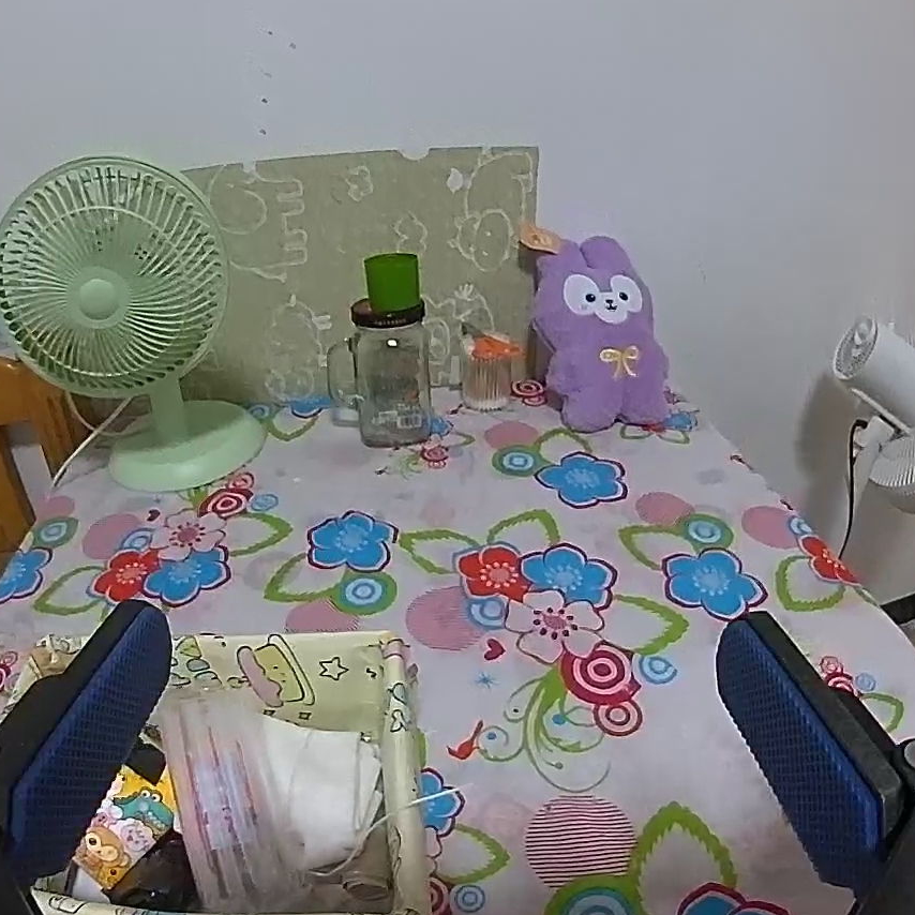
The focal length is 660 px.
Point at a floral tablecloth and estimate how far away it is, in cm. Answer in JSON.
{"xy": [540, 633], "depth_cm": 42.8}
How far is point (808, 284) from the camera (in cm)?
81.4
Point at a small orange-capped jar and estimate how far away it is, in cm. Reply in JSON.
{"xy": [488, 372], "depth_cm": 71.5}
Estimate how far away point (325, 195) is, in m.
0.688
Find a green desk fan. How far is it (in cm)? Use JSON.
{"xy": [116, 311], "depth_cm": 48.1}
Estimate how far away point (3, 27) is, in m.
0.527
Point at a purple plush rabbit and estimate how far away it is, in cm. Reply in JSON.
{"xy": [598, 334], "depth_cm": 67.3}
